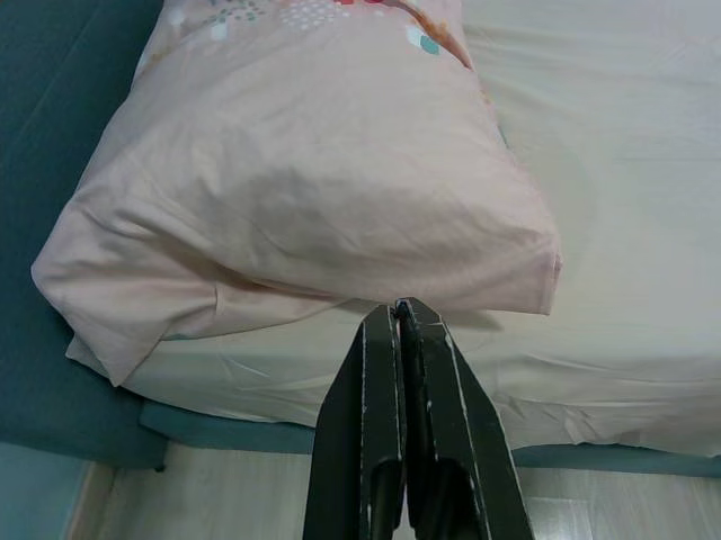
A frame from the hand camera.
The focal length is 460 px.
Input: If I'm looking through this camera, how far away is the point at x=364, y=217? Answer in centimeters.
Output: 31.5
Input: In this picture, how far from the camera is the point at x=56, y=340? Answer in centimeters.
Output: 44.8
Input: Give the depth of the point at x=424, y=362 relative to the camera. Answer in centimeters.
Output: 7.7
